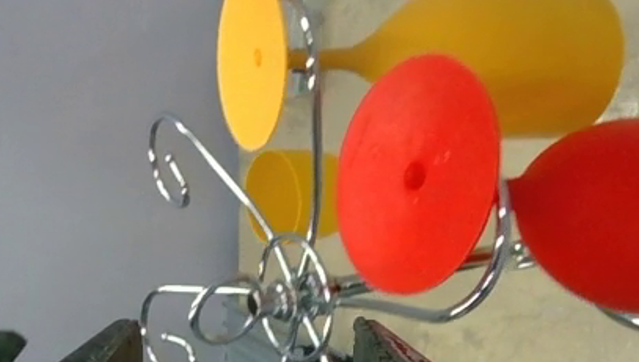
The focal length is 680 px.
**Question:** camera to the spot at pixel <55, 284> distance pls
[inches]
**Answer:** Approx. 32.2 in.

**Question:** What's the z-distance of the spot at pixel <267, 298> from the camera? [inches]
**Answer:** Approx. 11.0 in.

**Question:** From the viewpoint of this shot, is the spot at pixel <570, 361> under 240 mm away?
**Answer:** No.

